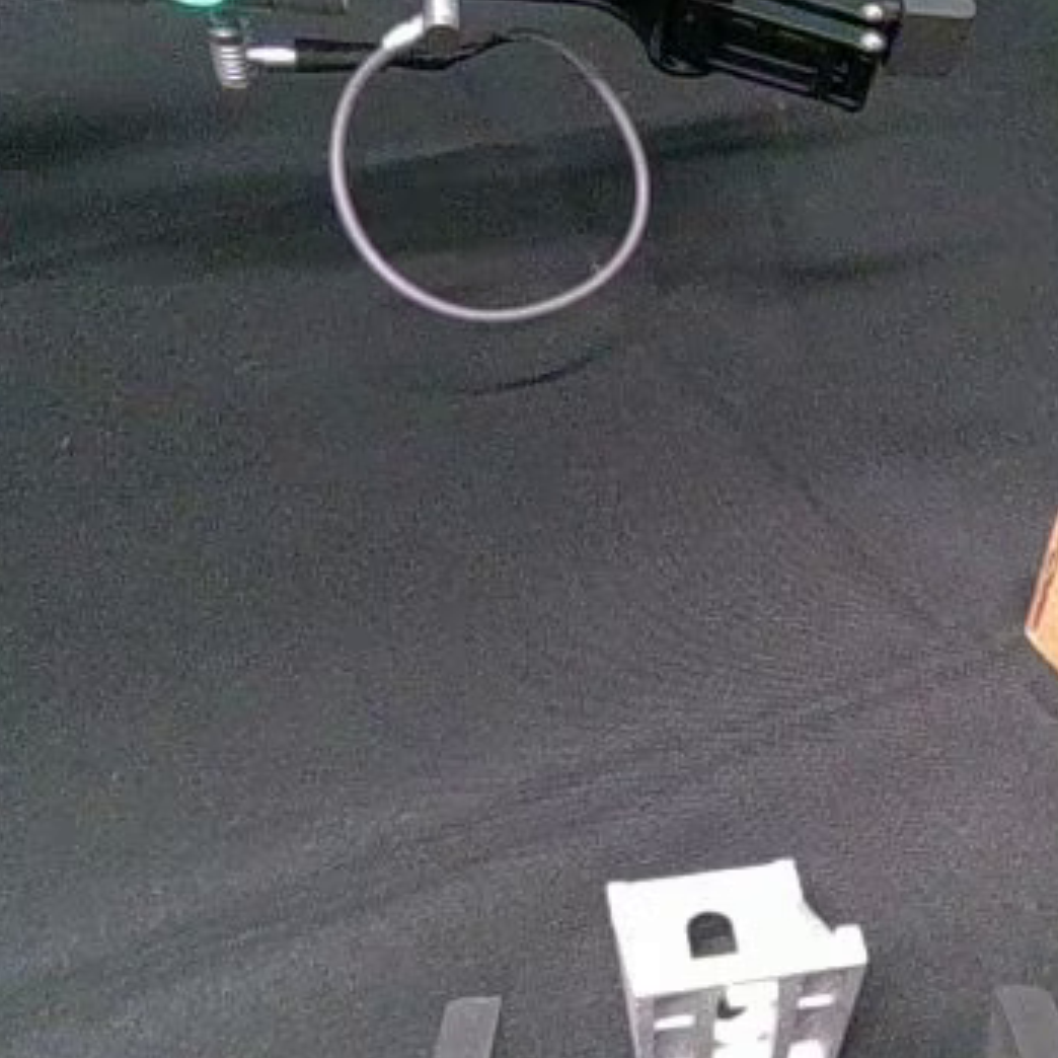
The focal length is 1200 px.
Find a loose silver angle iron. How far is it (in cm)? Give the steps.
Pixel: (737, 986)
Opposite edges: (625, 995), (866, 963)
Size in pixels = √((866 - 625)² + (995 - 963)²) = 243 px
Actual size ≈ 3.5 cm
Distance from the camera = focal length × actual size / size in pixels = 1200 × 3.5 / 243 = 17.3 cm
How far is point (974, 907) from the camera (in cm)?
22.7
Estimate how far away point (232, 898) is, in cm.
22.6
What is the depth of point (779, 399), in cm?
33.2
